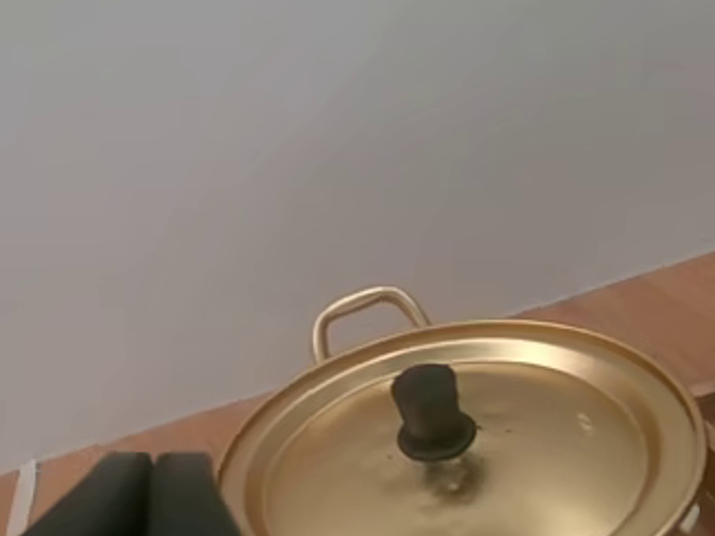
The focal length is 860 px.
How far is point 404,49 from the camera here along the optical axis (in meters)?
0.46

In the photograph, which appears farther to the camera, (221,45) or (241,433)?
(221,45)

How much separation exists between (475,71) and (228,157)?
14.0cm

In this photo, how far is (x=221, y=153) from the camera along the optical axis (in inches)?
18.11

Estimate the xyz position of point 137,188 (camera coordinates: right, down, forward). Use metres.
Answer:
(-0.119, -0.043, 0.457)

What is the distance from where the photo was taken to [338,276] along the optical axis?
0.50 m

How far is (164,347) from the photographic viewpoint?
1.624ft

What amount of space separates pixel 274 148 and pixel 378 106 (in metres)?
0.06

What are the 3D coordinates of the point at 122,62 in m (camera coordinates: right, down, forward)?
(-0.120, -0.105, 0.431)

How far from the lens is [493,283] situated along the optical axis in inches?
20.63

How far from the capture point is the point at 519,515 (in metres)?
0.27

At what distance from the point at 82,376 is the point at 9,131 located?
5.88 inches

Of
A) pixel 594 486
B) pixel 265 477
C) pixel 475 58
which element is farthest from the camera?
pixel 475 58

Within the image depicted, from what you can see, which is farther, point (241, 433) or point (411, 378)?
point (241, 433)

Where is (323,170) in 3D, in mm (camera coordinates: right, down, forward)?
(-20, -53, 476)

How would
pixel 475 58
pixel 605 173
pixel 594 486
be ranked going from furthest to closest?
pixel 605 173, pixel 475 58, pixel 594 486

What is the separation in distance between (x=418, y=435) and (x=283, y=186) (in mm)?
210

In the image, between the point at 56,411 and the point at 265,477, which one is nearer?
the point at 265,477

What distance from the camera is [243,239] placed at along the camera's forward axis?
1.578ft

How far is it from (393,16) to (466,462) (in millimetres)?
252

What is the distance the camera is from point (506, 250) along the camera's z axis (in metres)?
0.52

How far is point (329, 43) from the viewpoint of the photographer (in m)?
0.45

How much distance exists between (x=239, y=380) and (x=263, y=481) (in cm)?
19.3
